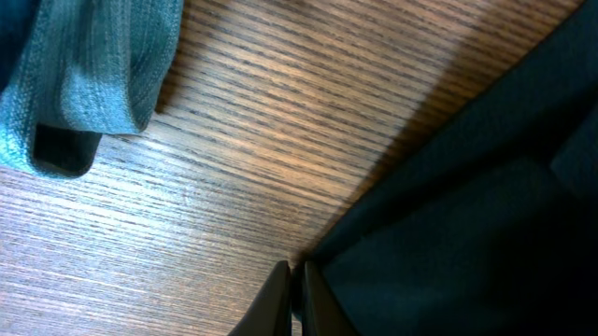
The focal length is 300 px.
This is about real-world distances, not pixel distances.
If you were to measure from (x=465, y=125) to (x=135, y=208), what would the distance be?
10.3 cm

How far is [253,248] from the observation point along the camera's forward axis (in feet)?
0.337

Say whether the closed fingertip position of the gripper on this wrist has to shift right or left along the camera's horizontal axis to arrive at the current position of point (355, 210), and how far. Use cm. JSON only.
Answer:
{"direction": "right", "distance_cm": 1.9}

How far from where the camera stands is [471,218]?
0.098 metres

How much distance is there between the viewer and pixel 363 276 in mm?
106

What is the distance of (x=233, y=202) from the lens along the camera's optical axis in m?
0.096

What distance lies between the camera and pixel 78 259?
0.341 feet

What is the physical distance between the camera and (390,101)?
8.4 cm

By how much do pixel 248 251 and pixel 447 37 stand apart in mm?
87

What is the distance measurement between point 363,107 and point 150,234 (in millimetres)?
79

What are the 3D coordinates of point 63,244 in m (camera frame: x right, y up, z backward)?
(-0.080, -0.025, -0.102)

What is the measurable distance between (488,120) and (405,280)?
0.060m

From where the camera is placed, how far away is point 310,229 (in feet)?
0.327

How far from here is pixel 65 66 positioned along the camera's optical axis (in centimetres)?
6.0

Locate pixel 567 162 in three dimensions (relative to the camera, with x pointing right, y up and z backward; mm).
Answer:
(80, 2, -90)

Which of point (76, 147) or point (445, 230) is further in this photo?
point (445, 230)

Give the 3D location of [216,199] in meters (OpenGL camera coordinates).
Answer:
(-0.026, -0.010, -0.095)

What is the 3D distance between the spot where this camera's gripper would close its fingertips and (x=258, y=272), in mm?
18

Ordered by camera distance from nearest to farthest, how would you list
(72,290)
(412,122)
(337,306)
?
(337,306) → (412,122) → (72,290)

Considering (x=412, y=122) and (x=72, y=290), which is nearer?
(x=412, y=122)

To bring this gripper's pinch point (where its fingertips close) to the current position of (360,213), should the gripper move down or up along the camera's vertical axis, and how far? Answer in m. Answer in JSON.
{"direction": "up", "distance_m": 0.020}

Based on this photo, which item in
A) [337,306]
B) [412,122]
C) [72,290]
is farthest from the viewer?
[72,290]

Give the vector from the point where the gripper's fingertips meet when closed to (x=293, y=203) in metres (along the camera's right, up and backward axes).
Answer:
(-0.001, 0.023, -0.001)

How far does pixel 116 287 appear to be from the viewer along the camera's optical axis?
0.109 m

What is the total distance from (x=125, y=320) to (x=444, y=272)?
4.73 inches

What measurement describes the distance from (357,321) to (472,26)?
105 mm
